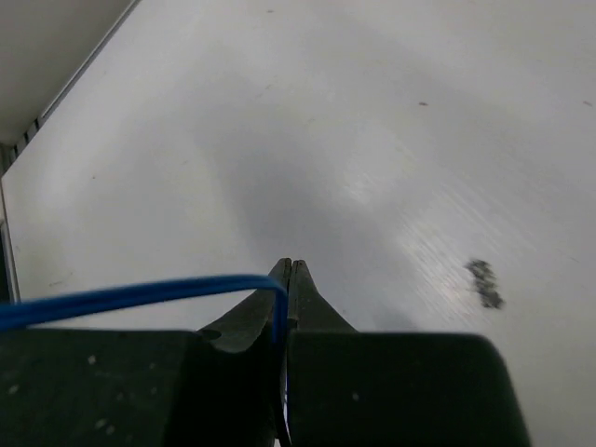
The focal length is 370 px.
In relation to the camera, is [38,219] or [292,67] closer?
[292,67]

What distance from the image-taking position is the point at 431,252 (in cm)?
22.0

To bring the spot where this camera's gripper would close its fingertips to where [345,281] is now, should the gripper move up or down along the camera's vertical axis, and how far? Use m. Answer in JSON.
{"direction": "down", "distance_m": 0.021}

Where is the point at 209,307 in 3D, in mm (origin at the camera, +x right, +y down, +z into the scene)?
(-76, 69, 289)

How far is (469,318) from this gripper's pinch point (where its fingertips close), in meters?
0.114

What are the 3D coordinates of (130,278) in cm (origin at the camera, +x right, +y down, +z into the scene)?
(-16.6, 5.5, 34.4)

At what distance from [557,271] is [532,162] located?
6.3 cm

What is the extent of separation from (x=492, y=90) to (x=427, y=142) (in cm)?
5.0

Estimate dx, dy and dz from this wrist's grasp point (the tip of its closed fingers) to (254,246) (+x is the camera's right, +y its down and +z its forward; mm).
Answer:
(-34, 1, 135)

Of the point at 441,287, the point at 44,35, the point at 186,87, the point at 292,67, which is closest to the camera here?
the point at 441,287

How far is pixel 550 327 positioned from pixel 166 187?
1.062ft

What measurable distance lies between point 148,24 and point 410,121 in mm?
391

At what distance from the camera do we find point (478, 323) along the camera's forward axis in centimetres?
19.8

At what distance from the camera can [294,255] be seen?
26.5 centimetres

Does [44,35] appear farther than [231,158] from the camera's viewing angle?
Yes

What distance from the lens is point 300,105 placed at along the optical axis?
0.302m

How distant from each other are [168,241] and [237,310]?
0.869 feet

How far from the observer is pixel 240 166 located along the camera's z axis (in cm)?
31.5

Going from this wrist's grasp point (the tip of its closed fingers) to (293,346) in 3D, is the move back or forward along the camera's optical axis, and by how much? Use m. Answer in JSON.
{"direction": "back", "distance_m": 0.116}

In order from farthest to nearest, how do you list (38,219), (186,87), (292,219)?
(38,219), (186,87), (292,219)

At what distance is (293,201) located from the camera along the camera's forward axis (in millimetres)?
279

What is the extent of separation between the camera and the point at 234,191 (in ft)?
1.020

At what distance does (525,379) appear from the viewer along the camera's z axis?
0.181 metres

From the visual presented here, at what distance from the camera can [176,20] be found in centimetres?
43.2

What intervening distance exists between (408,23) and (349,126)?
0.295ft

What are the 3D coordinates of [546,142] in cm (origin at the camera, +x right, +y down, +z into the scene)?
(13.7, -4.5, 20.6)

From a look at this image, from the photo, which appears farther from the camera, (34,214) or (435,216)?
(34,214)
